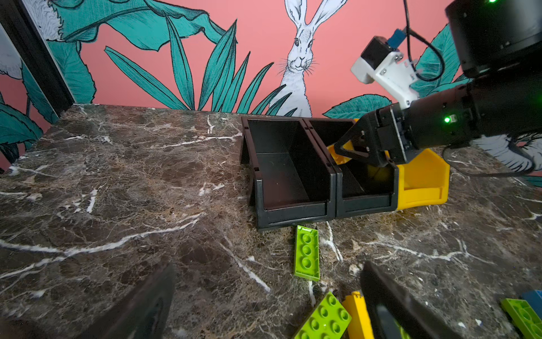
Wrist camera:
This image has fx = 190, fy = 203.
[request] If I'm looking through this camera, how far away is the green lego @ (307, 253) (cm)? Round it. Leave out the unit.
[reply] 26
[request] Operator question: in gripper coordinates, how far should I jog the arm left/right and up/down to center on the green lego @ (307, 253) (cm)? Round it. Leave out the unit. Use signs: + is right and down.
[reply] [+6, +13]
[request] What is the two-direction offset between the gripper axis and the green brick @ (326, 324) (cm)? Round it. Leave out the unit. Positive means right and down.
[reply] [+7, +14]
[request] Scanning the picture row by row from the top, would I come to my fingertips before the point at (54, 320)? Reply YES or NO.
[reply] YES
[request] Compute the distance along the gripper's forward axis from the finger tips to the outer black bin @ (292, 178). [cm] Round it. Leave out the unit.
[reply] 25
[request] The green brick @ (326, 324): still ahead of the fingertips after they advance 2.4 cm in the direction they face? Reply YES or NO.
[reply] YES
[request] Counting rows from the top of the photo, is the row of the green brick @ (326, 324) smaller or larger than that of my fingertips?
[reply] larger
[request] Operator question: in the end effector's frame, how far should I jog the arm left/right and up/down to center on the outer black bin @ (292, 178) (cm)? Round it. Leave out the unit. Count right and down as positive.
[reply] [+6, +10]
